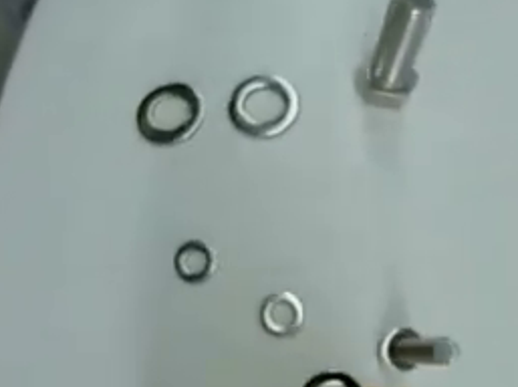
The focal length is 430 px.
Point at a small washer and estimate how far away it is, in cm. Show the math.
Pixel: (259, 85)
Edge pixels: (230, 106), (297, 106)
Size in the image = 297 - 230 = 67 px
Physical size: about 3.4 cm
Depth = focal length * physical size / size in the image = 430 * 3.4 / 67 = 21.8 cm
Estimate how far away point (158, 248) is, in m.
0.186
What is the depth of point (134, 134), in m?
0.203
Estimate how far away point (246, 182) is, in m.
0.198
